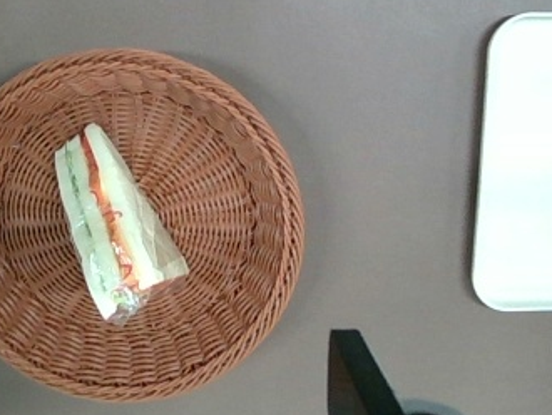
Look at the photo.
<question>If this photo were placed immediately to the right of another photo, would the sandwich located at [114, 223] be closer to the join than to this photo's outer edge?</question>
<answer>Yes.</answer>
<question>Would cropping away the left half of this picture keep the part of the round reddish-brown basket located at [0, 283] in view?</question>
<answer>No.</answer>
